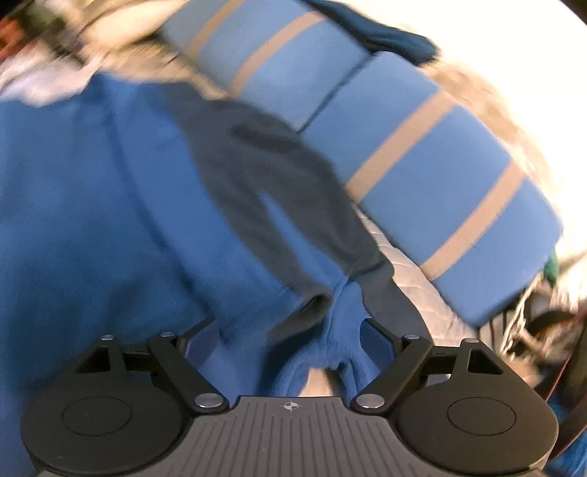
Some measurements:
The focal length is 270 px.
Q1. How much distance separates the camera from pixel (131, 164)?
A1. Looking through the camera, pixel (131, 164) is about 0.274 m away.

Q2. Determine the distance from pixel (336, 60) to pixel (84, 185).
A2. distance from pixel (336, 60) to pixel (84, 185) is roughly 0.553 m

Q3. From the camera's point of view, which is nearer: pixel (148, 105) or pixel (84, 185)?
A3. Between pixel (148, 105) and pixel (84, 185), the one that comes first in depth is pixel (84, 185).

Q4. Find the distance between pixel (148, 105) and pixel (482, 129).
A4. The distance of pixel (148, 105) from pixel (482, 129) is about 0.610 m.

